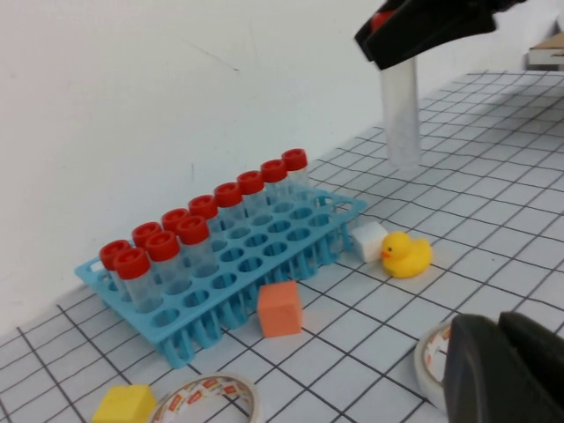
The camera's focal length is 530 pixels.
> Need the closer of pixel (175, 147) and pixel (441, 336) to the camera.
pixel (441, 336)
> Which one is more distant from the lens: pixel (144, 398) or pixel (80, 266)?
pixel (80, 266)
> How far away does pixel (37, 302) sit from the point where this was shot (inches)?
24.3
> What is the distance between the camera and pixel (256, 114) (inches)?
30.2
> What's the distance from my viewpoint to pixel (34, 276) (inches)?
24.0
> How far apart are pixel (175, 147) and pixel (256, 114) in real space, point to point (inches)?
5.5
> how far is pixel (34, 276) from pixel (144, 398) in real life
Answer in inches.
10.7
